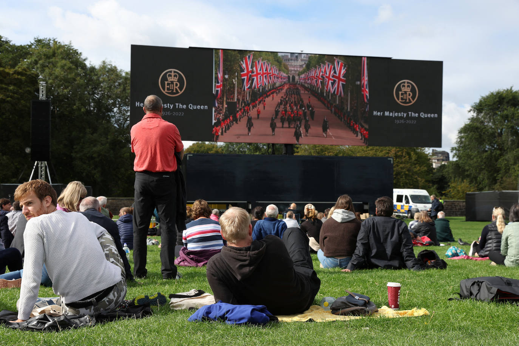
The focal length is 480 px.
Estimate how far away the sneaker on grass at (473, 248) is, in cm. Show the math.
Edge pixels: (475, 240), (471, 256)
Actual size parallel to the image plane ≈ 31.8 cm
Apparent size = √((475 − 471)² + (256 − 240)²) = 16 px
Distance = focal length × actual size ÷ apparent size = 480 × 31.8 ÷ 16 = 954.0 cm
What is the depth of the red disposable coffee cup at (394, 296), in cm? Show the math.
Edge pixels: (396, 282), (394, 310)
Actual size parallel to the image plane ≈ 23.2 cm
Apparent size = √((396 − 394)² + (310 − 282)²) = 28 px
Distance = focal length × actual size ÷ apparent size = 480 × 23.2 ÷ 28 = 397.7 cm
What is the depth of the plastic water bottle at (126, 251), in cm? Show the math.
Edge pixels: (124, 242), (128, 259)
Actual size parallel to the image plane ≈ 31.7 cm
Apparent size = √((128 − 124)² + (259 − 242)²) = 17 px
Distance = focal length × actual size ÷ apparent size = 480 × 31.7 ÷ 17 = 895.1 cm
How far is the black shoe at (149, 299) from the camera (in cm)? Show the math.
Edge pixels: (131, 300), (166, 300)
Actual size parallel to the image plane ≈ 29.4 cm
Apparent size = 166 − 131 = 35 px
Distance = focal length × actual size ÷ apparent size = 480 × 29.4 ÷ 35 = 403.2 cm
